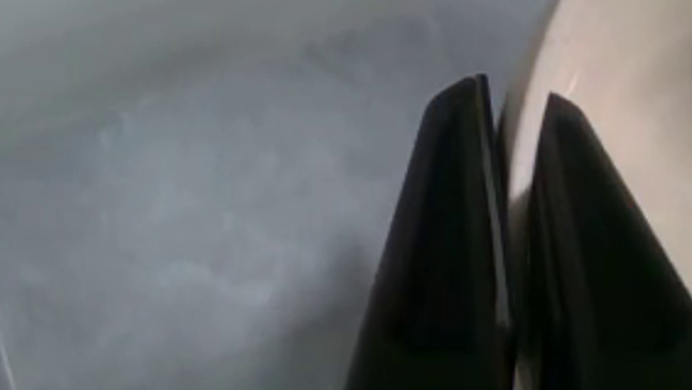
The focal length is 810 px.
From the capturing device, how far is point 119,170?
736 mm

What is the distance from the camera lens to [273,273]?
2.434 ft

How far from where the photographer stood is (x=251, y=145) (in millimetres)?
742

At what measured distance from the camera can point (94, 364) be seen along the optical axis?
0.741 metres

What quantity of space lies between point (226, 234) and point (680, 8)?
0.623 metres

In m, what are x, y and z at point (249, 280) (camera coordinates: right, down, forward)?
(-0.084, 0.076, 0.742)

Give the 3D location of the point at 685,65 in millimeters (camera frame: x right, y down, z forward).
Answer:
(69, -26, 155)

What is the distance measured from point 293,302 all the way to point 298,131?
0.511 feet

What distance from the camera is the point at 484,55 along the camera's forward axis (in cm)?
74.9

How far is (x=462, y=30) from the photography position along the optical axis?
29.51 inches

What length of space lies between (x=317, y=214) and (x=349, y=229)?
0.032 m

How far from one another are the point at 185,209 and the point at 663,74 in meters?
0.622

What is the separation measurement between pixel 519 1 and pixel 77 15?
44.0cm

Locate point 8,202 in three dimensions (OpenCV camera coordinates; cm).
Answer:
(-28.9, 0.5, 73.6)

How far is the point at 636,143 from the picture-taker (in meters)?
0.157

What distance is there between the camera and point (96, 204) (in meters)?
0.738

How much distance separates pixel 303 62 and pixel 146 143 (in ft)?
0.512

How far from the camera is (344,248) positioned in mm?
742
